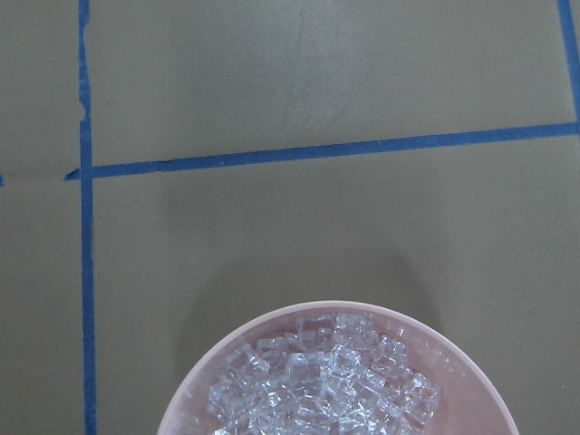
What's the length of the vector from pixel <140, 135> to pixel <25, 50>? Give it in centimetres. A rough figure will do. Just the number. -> 13
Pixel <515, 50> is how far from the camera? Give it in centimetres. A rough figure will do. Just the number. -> 34
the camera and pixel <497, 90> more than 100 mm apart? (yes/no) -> yes
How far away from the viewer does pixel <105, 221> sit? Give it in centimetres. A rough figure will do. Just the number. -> 34
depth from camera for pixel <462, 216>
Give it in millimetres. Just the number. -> 330
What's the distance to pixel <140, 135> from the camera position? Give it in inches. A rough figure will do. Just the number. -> 14
